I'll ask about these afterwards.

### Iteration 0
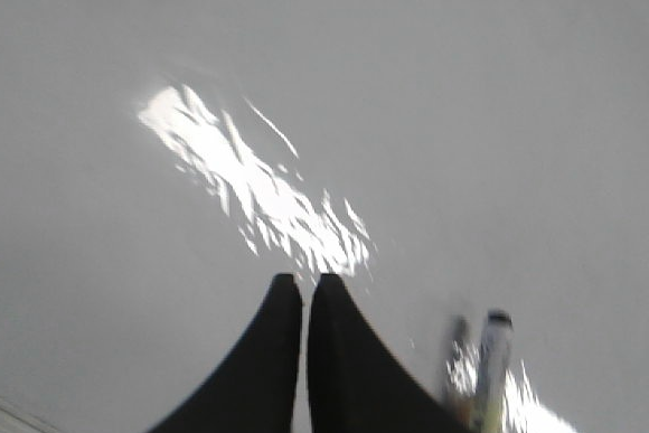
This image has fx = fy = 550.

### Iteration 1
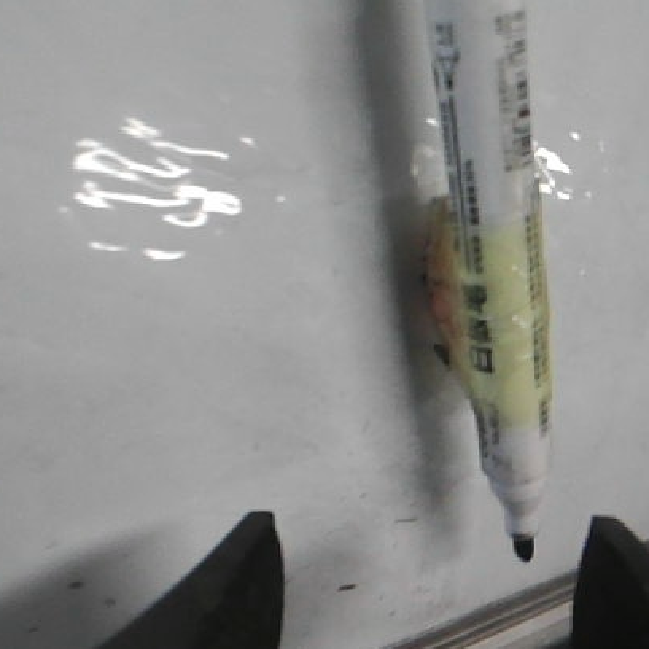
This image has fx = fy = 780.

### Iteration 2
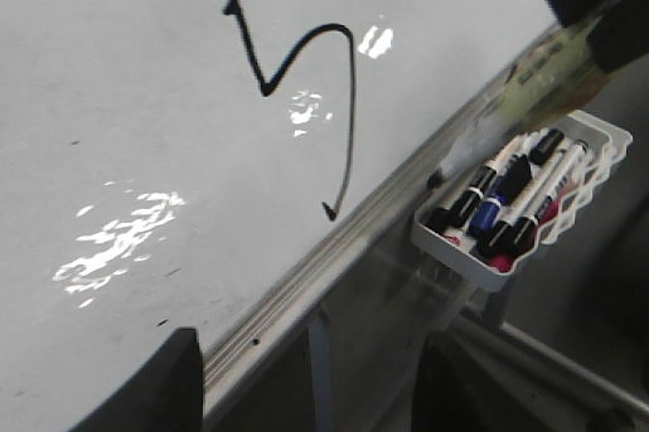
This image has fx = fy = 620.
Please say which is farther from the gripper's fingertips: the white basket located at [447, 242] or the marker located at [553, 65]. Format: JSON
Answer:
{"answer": "white basket"}
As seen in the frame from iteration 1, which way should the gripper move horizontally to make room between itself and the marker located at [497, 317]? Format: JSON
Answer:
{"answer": "left"}
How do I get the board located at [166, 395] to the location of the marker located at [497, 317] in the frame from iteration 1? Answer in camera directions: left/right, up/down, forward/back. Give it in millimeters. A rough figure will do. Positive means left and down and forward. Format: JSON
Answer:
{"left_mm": -57, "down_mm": -14, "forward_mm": 15}
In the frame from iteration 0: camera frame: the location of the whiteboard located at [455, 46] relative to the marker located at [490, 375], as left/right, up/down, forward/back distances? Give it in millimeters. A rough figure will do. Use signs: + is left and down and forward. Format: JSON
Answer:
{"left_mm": 19, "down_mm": -196, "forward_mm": 7}
